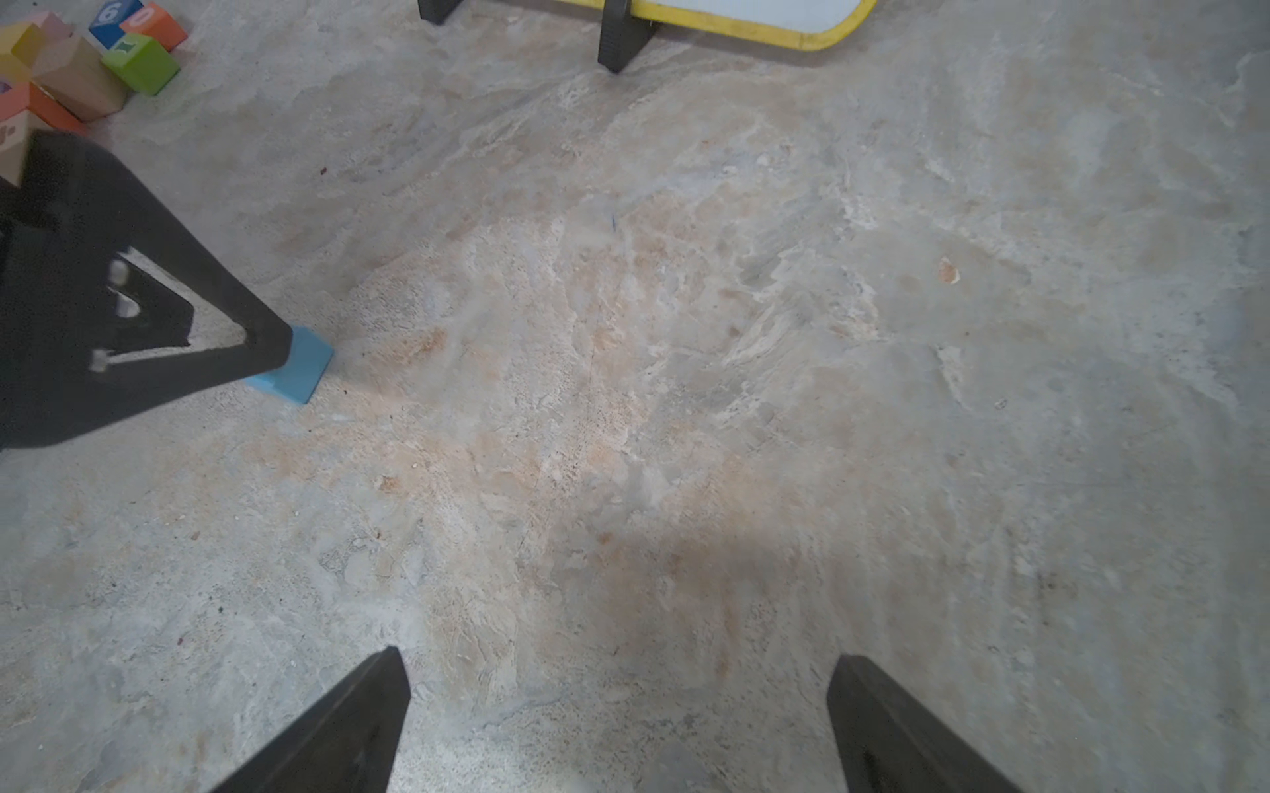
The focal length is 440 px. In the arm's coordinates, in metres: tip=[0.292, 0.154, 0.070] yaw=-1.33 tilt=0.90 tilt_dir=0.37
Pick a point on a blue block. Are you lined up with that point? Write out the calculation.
Blue block: pixel (293, 381)
Spot straight below the gripper: (645, 661)
Error right in the picture ≈ -0.153 m
Error up in the picture ≈ 0.102 m
Picture right, in the arm's axes = (cos(yaw), sin(yaw)) = (cos(-1.33), sin(-1.33)) = (0.238, -0.971)
Picture up, in the arm's axes = (-sin(yaw), cos(yaw)) = (0.971, 0.238)
Move = error right × picture right + error up × picture up = -0.153 × (0.238, -0.971) + 0.102 × (0.971, 0.238) = (0.063, 0.173) m
New position = tip + move = (0.292, 0.154) + (0.063, 0.173) = (0.355, 0.327) m
Distance to move = √(0.063² + 0.173²) = 0.184 m
Lined up (within 0.02 m)? 0.184 ≥ 0.02, so no
